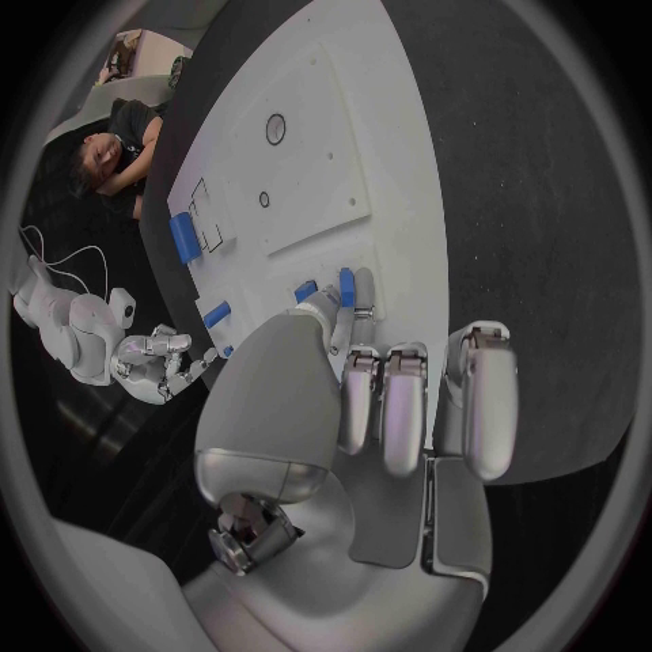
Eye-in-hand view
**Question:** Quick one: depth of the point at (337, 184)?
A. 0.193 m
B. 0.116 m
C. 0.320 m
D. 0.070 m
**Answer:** B

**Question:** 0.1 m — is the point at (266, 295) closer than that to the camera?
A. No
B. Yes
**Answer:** A

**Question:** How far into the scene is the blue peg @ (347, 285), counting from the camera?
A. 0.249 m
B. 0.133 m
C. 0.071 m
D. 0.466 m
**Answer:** B

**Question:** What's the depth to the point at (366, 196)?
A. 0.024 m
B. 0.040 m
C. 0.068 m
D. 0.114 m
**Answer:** D

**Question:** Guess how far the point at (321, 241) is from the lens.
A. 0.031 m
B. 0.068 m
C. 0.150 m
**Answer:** C

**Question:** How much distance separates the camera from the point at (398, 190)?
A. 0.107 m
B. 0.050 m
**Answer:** A

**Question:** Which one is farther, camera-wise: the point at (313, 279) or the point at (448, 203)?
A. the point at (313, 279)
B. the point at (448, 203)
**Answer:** A

